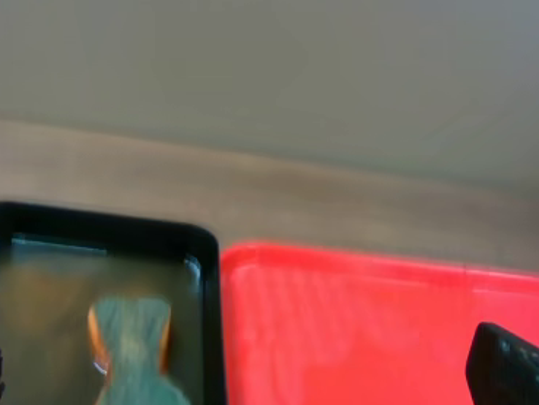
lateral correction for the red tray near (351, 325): 9.3cm right
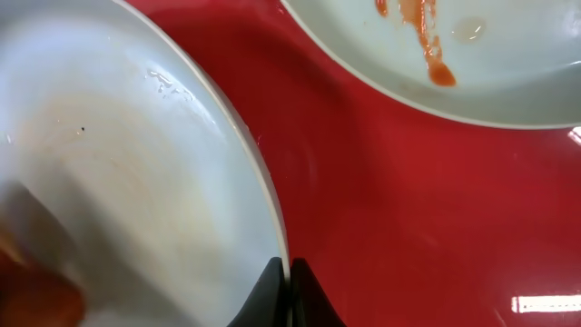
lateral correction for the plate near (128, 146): 6.1cm left
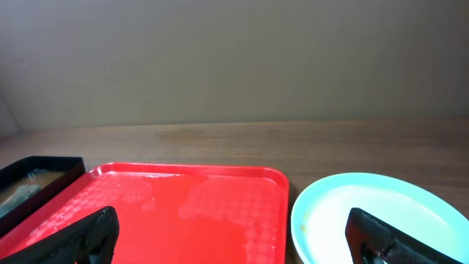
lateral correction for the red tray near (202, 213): 4.6cm left
